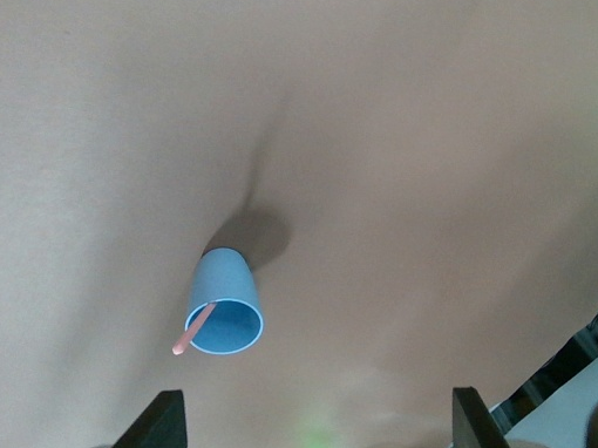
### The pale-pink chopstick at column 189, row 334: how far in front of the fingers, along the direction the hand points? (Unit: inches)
9.0 in or so.

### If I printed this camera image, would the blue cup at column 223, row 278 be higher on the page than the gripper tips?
Yes.

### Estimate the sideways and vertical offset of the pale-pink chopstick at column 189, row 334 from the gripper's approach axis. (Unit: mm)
You'd move 128 mm to the left and 61 mm down.

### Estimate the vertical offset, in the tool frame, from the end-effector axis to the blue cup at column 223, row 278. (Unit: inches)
In the gripper's own frame, the vertical correction needed to align with the blue cup at column 223, row 278 is 1.1 in down.

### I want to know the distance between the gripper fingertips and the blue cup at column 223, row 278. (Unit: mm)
My estimate: 324 mm.

